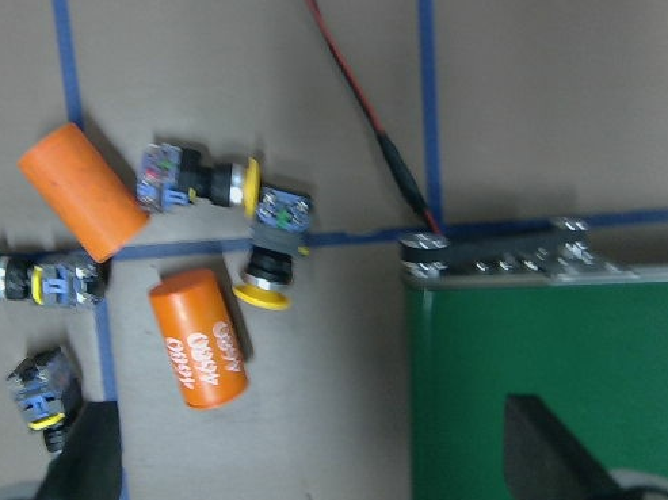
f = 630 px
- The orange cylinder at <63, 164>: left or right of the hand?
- Left
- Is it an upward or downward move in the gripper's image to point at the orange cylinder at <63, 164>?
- Up
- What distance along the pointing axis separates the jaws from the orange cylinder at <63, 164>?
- 23.3 cm
